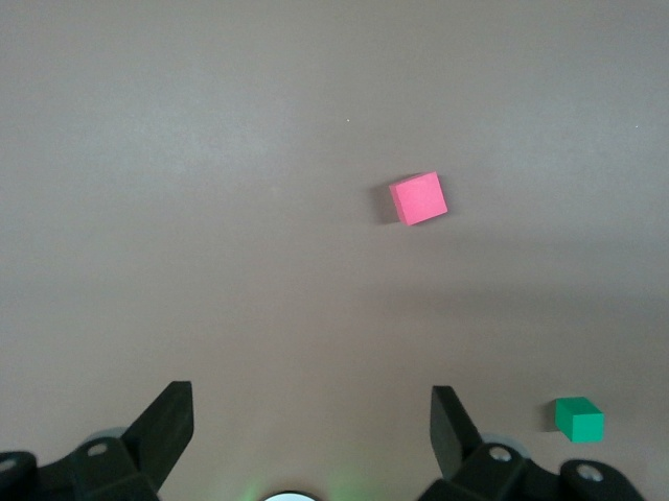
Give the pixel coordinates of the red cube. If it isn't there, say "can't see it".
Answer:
x=418, y=199
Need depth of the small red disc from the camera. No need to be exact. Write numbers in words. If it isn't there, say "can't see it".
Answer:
can't see it
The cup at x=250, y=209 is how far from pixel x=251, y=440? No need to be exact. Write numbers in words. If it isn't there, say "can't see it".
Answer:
can't see it
